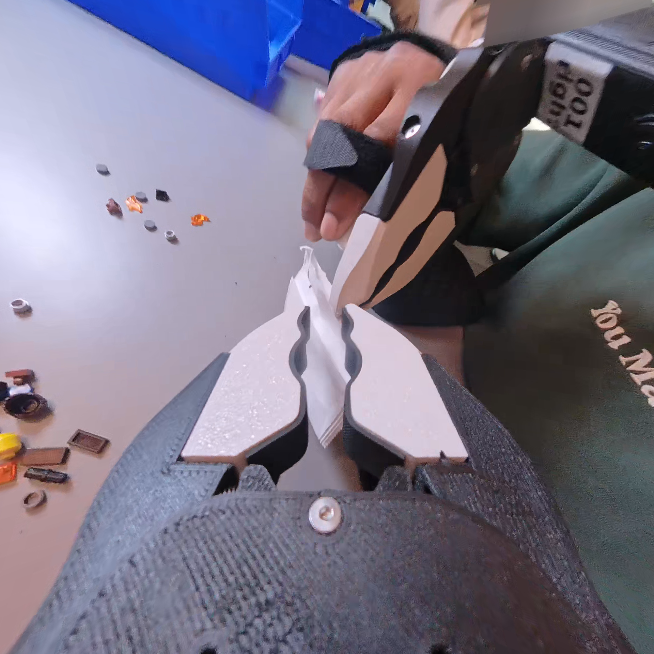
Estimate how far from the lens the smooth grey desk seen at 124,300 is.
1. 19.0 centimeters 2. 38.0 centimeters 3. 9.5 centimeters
1. 19.0 centimeters

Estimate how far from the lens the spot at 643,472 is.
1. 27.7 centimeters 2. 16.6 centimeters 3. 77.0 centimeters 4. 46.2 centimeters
2. 16.6 centimeters

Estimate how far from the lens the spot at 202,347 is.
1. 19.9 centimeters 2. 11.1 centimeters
1. 19.9 centimeters

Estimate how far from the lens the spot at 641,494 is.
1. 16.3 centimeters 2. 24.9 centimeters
1. 16.3 centimeters

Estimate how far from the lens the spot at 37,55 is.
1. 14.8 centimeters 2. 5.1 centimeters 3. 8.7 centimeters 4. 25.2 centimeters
4. 25.2 centimeters

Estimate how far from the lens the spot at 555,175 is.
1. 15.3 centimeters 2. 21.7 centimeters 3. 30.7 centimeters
3. 30.7 centimeters

